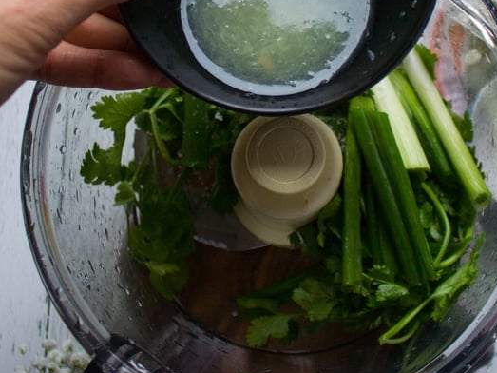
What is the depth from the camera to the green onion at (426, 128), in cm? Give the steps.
Edges: (394, 71), (450, 187)
Real size across the line of sight ~ 5.6 cm
Size in pixels = sqrt((450 - 394)**2 + (187 - 71)**2) = 129 px
Focal length ~ 960 px
Depth = focal length * real size / size in pixels = 960 * 5.6 / 129 = 41.7 cm
